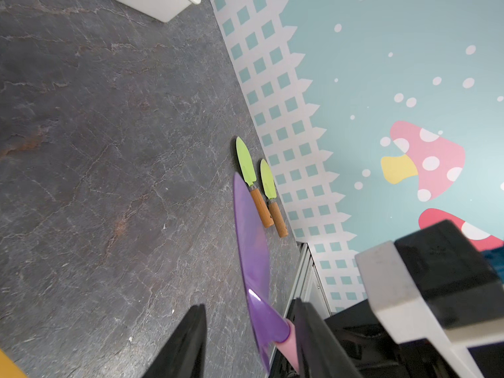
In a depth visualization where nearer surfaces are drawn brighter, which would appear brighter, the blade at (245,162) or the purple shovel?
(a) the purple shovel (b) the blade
(a)
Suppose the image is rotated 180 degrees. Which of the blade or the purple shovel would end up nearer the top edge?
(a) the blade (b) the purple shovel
(b)
